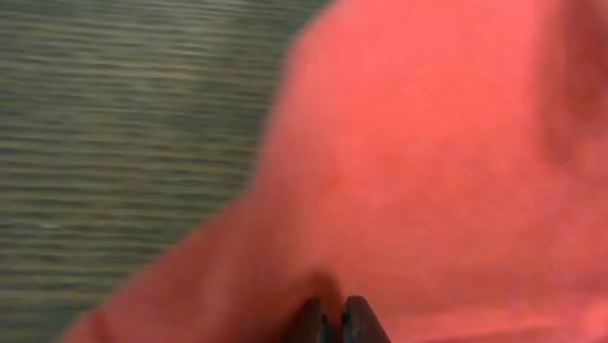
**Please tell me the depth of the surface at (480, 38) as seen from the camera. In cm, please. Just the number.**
11.7

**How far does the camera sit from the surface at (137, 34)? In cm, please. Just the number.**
12.2

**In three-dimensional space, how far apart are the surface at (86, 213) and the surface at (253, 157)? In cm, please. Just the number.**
3.7

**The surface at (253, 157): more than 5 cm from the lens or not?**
Yes.

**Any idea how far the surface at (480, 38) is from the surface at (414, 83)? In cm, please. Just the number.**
2.1

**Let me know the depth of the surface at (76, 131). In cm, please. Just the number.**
11.5

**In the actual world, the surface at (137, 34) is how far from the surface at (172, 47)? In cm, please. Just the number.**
0.9

